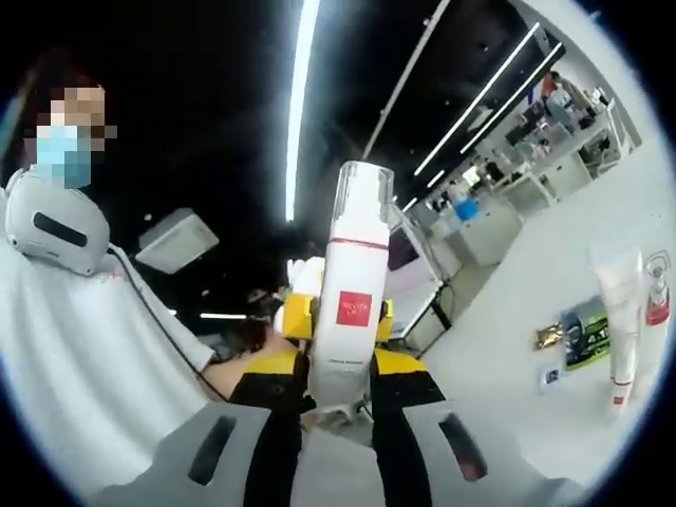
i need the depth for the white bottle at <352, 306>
around 0.10m
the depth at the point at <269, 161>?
around 2.61m
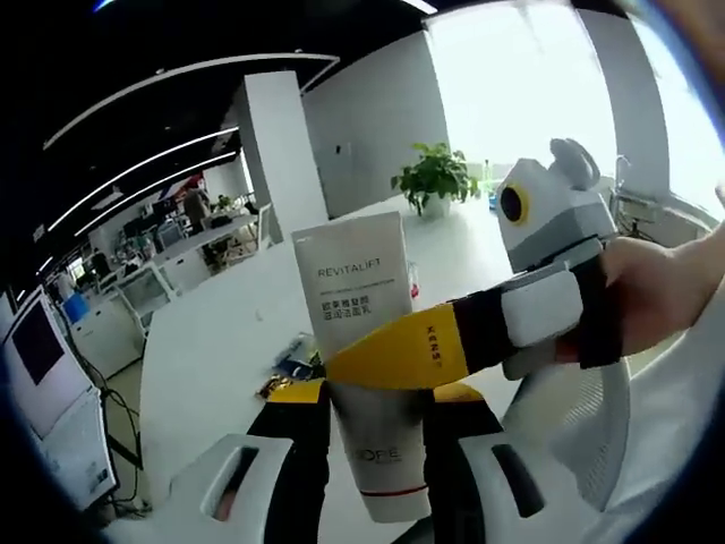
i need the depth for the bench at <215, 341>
around 0.54m
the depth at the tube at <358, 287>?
around 0.11m
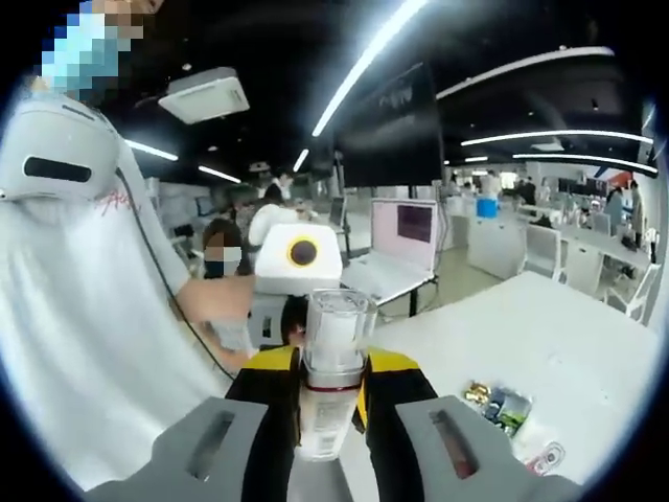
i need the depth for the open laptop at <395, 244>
around 0.83m
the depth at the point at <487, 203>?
around 2.47m
